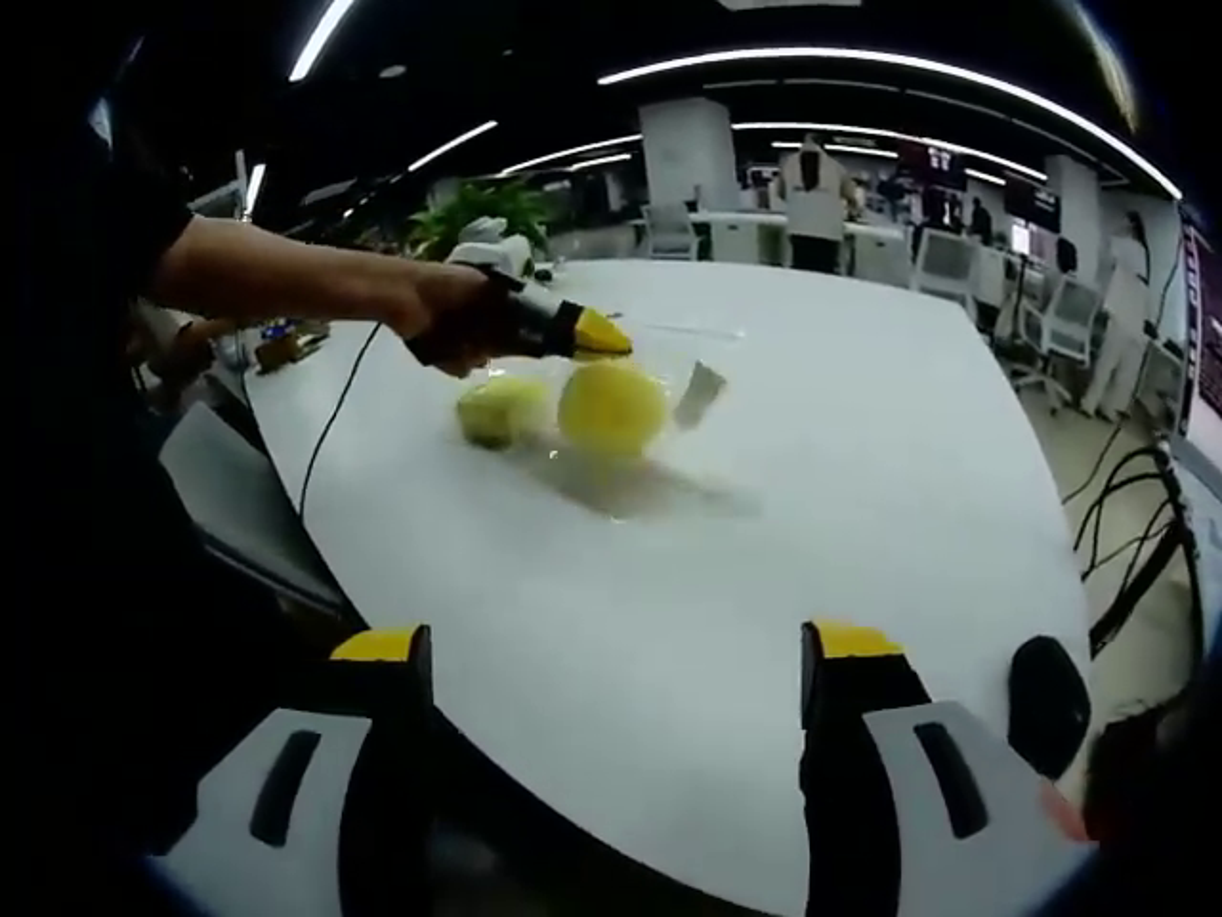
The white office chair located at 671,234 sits 3131 mm from the camera.
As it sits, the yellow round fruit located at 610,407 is 82 mm tall.
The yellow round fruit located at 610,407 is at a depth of 316 mm.
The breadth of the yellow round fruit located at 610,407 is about 86 mm.
